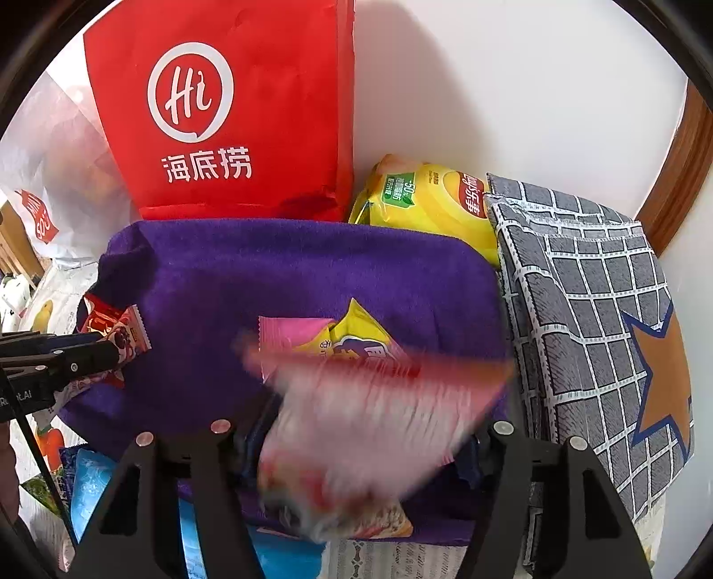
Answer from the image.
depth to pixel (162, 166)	170 mm.
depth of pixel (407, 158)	260 mm.
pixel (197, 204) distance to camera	204 mm.
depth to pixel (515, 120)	217 mm.
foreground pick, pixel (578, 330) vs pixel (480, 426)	Pixel (480, 426).
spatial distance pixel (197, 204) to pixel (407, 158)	214 mm.
